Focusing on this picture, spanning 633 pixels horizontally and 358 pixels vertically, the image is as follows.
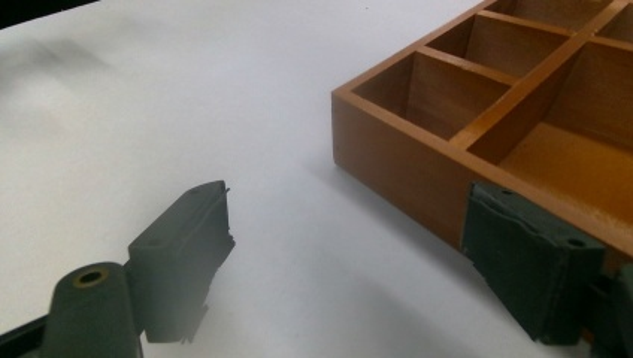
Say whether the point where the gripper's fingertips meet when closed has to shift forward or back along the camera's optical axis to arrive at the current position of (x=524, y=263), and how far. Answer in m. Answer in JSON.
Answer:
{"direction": "back", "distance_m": 0.042}

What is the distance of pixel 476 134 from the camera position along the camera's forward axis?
13.0 cm

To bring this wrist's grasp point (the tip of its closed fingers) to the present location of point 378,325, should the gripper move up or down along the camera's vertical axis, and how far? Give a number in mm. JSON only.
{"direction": "down", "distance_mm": 55}

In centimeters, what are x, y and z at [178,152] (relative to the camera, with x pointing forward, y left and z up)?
(22.0, 9.3, 1.7)

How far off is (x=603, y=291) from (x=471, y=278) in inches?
3.47

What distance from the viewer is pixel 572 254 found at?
0.06 m

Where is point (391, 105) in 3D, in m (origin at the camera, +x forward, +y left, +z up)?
(0.193, -0.045, 0.044)

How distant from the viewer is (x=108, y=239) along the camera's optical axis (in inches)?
6.96

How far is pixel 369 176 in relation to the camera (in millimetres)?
177

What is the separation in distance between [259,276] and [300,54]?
0.21m

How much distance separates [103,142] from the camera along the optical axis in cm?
23.6

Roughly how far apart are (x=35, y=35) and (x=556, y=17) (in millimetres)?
541

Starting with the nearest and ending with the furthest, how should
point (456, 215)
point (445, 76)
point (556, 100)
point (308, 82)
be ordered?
point (456, 215), point (445, 76), point (556, 100), point (308, 82)

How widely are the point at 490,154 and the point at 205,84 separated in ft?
0.74

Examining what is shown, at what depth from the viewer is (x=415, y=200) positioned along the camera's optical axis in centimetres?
15.7

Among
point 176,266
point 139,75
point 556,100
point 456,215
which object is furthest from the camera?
point 139,75

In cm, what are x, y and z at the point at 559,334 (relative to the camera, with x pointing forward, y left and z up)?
(6.6, -5.0, -3.2)

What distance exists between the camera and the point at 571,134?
0.20 m

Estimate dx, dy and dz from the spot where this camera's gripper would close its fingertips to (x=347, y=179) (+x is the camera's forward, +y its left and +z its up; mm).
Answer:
(78, -9, 6)

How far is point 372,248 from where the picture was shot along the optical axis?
159 millimetres

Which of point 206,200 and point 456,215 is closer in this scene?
point 206,200

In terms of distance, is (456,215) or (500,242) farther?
(456,215)

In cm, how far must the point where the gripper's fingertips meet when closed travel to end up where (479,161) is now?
5.4

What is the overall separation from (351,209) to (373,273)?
3.8cm

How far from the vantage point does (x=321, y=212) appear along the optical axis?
17.6cm

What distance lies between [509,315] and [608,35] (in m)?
0.19

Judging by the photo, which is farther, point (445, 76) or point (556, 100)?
point (556, 100)
